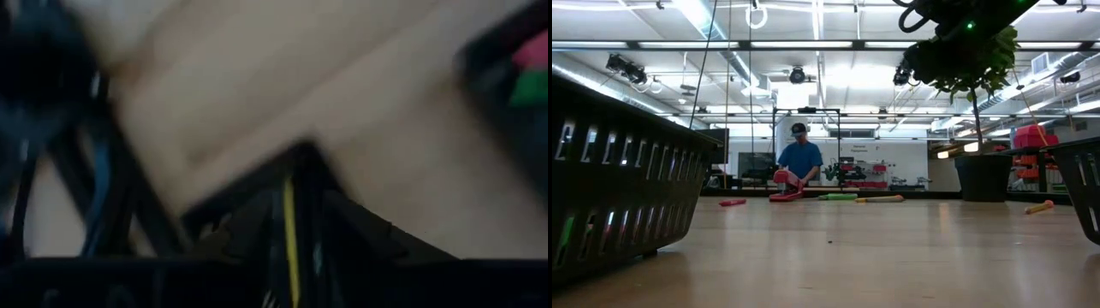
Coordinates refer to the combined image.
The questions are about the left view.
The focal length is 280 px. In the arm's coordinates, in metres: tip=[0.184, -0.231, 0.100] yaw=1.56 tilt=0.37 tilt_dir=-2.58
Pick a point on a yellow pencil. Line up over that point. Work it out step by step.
Yellow pencil: at (289, 231)
Spot straight below the gripper: (319, 174)
Gap right in the picture ≈ -0.023 m
Gap up in the picture ≈ -0.047 m
Picture right, in the arm's axes = (cos(yaw), sin(yaw)) = (cos(1.56), sin(1.56)) = (0.011, 1.000)
Picture up, in the arm's axes = (-sin(yaw), cos(yaw)) = (-1.000, 0.011)
Move = gap right · picture right + gap up · picture up = -0.023 · (0.011, 1.000) + (-0.047) · (-1.000, 0.011) = (0.047, -0.024) m
New position = tip + move = (0.184, -0.231) + (0.047, -0.024) = (0.231, -0.255) m
Length of the move = √(0.047² + (-0.024)²) = 0.053 m
Lined up before the move (within 0.02 m)? 0.053 ≥ 0.02, so no
